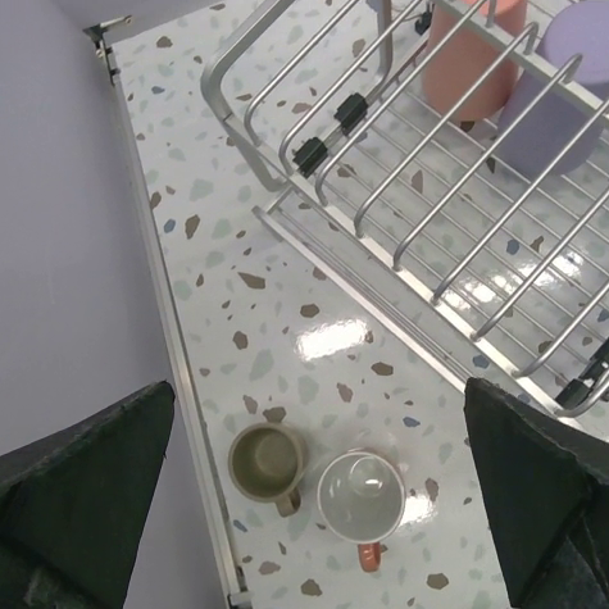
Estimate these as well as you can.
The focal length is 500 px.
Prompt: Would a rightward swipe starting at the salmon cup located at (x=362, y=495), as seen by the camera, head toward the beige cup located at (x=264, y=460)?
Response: No

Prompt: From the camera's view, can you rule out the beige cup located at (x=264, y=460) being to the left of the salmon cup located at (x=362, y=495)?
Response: No

